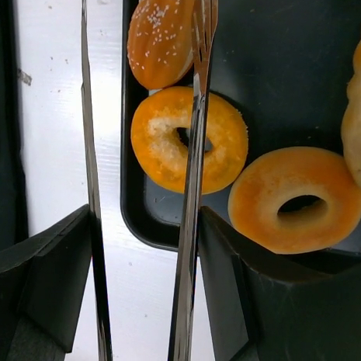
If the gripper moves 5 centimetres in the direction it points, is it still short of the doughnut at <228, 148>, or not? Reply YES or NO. YES
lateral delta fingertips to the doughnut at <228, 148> Right: 5.9 centimetres
